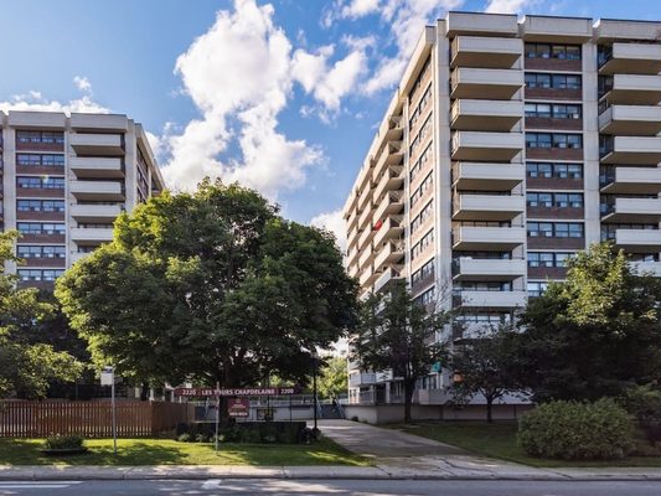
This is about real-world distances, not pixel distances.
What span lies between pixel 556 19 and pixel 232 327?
43.2 m

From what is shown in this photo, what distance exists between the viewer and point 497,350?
3332 cm

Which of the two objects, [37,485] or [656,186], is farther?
[656,186]

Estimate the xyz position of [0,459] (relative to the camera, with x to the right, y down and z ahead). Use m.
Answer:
(-9.76, 6.25, 18.93)

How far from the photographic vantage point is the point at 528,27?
52.9 metres

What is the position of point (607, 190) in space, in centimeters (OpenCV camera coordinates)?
(2258, -471, 5390)

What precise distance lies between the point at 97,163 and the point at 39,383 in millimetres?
51187

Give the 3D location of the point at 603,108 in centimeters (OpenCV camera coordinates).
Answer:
(2250, -1151, 5443)

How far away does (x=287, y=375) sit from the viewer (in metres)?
30.0

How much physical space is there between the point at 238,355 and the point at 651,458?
15.7 meters

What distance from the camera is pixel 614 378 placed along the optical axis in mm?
28369

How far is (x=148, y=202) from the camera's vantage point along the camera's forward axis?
29.1m

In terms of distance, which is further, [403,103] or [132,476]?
[403,103]

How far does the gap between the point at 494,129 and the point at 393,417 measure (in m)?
24.1

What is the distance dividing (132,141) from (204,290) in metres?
53.9

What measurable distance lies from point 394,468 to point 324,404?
50036 mm

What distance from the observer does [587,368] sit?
28.7 metres

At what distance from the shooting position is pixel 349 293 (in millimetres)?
28743

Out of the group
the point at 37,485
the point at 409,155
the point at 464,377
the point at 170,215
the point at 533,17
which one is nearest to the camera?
the point at 37,485

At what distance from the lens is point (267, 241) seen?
86.6ft

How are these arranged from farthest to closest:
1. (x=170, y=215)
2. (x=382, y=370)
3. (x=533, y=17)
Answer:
(x=533, y=17) → (x=382, y=370) → (x=170, y=215)

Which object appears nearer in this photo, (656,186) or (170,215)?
(170,215)

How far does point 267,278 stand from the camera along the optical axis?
74.3ft
